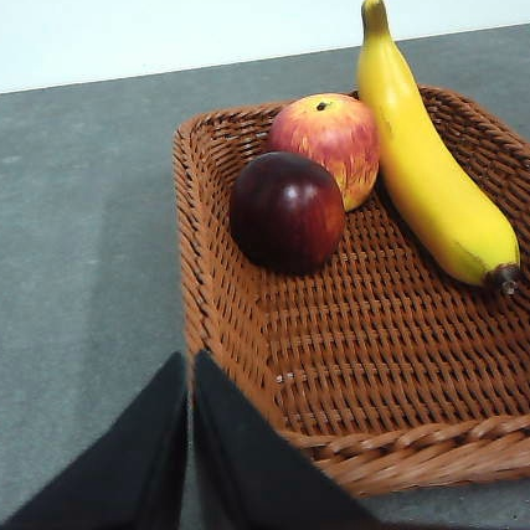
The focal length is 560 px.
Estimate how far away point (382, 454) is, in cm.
17.4
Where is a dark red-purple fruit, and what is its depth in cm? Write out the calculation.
Location: (287, 204)
Edge pixels: (287, 153), (287, 272)
Apparent span = 272 - 153 = 119 px
Actual span ~ 6.6 cm
Distance from the camera = focal length * actual span / apparent span = 560 * 6.6 / 119 = 31.1 cm
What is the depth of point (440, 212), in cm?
29.7
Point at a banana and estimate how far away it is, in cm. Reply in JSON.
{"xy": [456, 220], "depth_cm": 28.7}
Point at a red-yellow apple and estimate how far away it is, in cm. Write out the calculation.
Location: (325, 127)
Edge pixels: (288, 104), (376, 174)
Apparent span = sqrt((376 - 288)**2 + (174 - 104)**2) = 112 px
Actual span ~ 6.9 cm
Distance from the camera = focal length * actual span / apparent span = 560 * 6.9 / 112 = 34.5 cm
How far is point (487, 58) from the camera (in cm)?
61.3
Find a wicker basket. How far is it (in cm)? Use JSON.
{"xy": [408, 377], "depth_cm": 25.2}
